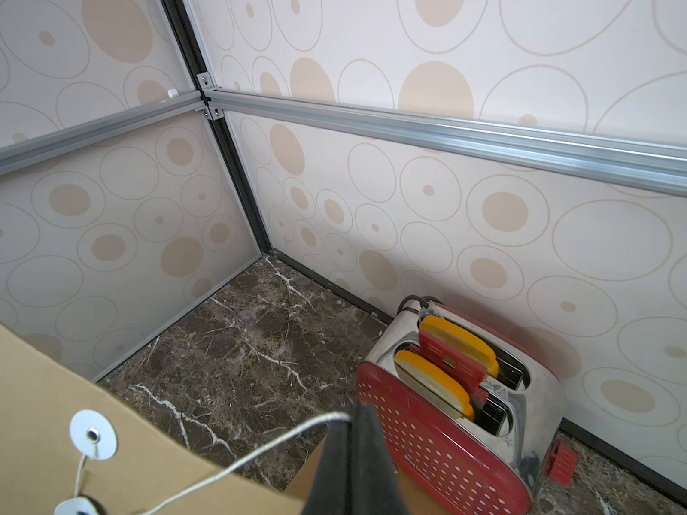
| the surface at 424,166 to the surface at 262,193 straight line | 20.3 inches |
| the surface at 262,193 distance from lens | 31.8 inches |
| closest between the surface at 424,166 and the surface at 128,185 | the surface at 424,166 |
